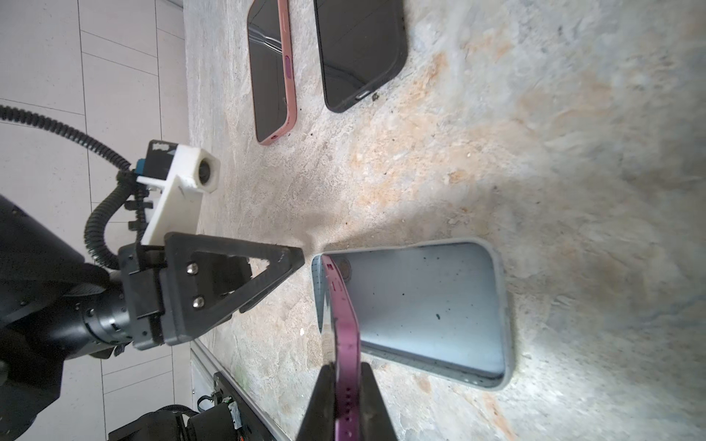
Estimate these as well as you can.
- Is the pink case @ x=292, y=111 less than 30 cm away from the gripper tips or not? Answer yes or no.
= yes
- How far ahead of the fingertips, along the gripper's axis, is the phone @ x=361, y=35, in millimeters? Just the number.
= 155
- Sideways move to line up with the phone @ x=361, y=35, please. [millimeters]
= 18 right
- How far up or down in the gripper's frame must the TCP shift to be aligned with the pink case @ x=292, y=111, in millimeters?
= 82 up
